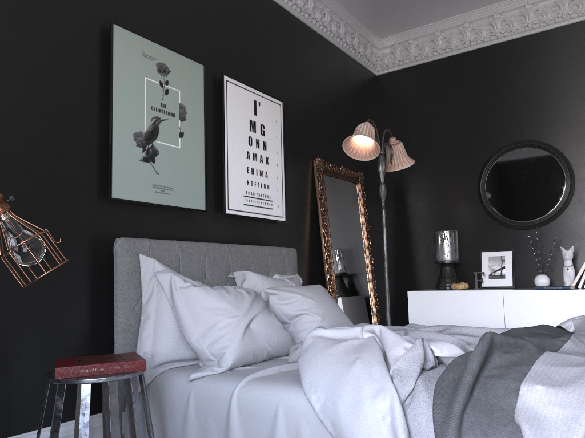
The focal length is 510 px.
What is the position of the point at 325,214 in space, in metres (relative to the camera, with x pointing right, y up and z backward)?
(0.32, 0.14, -4.83)

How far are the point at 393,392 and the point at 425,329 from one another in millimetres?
1170

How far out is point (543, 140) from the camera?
5167mm

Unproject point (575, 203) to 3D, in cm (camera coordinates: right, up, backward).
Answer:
(277, 25, -496)

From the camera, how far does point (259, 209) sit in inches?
159

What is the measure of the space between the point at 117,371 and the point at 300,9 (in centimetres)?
390

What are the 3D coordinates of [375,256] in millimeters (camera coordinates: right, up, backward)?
(963, -323, -5870)

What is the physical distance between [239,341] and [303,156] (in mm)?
2497

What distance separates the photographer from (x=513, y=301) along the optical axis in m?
4.61

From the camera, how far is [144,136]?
3144 mm

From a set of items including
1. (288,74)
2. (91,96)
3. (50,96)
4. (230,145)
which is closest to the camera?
(50,96)

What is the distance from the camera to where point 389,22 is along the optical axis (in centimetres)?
575

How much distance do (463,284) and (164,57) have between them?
11.6 feet

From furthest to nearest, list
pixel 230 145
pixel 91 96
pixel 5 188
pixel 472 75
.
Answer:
pixel 472 75, pixel 230 145, pixel 91 96, pixel 5 188

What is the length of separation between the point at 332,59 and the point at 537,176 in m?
2.44

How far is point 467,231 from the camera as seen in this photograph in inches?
218

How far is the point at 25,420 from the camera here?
2469 mm

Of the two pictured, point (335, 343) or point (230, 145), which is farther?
point (230, 145)

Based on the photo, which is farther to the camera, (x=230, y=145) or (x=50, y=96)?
(x=230, y=145)

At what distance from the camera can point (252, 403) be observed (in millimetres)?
2226

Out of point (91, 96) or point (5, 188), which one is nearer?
point (5, 188)

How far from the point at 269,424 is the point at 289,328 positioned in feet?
3.80

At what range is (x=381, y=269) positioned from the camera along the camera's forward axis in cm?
597
